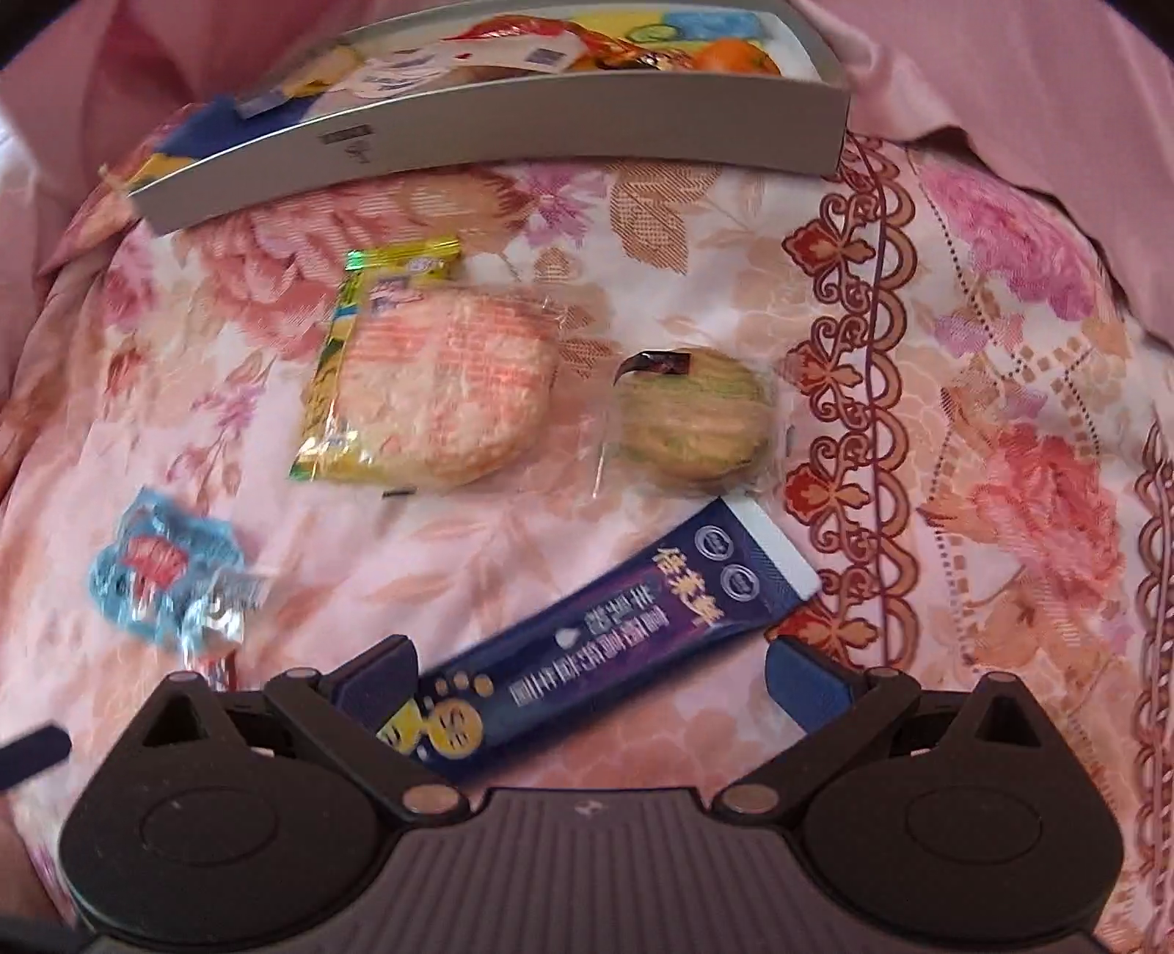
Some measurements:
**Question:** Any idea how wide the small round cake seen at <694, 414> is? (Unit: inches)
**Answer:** Around 1.9 in, I'd say.

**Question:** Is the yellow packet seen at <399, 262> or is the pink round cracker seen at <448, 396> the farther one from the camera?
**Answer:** The yellow packet sits farther back.

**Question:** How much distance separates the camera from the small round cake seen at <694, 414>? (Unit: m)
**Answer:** Around 0.166 m.

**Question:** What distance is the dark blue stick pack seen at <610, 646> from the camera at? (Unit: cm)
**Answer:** 15.2 cm, roughly.

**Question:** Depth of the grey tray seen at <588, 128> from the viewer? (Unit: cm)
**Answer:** The camera is 15.2 cm from the grey tray seen at <588, 128>.

